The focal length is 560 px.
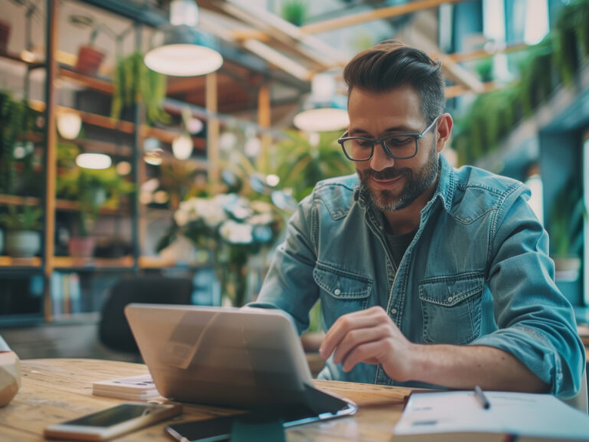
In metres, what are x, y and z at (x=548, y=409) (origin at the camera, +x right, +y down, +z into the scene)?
(0.35, 0.26, 0.76)

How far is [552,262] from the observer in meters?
1.23

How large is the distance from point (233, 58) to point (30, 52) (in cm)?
278

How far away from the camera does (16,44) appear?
5873 mm

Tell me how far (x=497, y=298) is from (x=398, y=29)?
8.90 metres

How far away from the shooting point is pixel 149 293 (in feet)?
13.0

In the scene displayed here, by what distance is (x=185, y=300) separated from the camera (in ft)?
12.5

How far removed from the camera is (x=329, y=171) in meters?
3.99

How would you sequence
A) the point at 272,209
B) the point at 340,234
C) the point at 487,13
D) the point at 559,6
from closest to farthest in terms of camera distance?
the point at 340,234 → the point at 272,209 → the point at 559,6 → the point at 487,13

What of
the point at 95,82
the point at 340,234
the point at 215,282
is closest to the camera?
the point at 340,234

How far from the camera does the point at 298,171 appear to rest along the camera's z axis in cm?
406

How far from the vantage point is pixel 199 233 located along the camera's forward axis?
3423mm

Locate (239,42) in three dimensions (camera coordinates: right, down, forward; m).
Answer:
(-0.52, -1.68, 5.31)

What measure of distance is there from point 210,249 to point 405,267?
2222 millimetres

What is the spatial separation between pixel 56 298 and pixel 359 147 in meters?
3.86

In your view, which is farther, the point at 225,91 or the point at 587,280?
the point at 225,91

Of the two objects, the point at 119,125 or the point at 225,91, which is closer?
the point at 119,125

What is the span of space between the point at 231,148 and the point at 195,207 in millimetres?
3718

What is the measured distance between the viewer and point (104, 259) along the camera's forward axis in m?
5.22

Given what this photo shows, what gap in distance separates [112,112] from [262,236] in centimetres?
253

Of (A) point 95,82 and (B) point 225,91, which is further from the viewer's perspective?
(B) point 225,91

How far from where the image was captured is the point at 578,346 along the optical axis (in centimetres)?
108

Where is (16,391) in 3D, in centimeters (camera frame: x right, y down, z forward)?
(-51, 32, 105)
